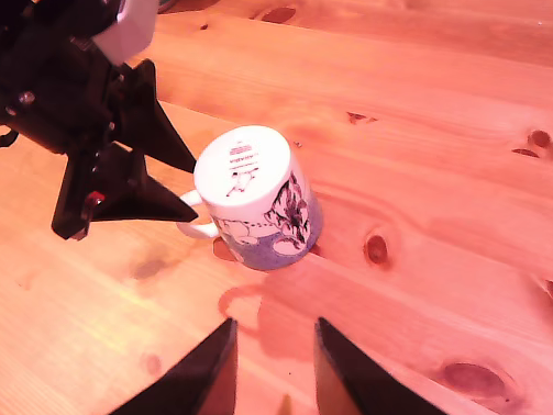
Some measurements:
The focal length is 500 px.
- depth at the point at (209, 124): 50.2 centimeters
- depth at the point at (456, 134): 40.9 centimeters
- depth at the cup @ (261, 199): 32.8 centimeters
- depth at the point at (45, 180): 52.5 centimeters
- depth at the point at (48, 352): 40.3 centimeters
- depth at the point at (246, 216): 33.5 centimeters
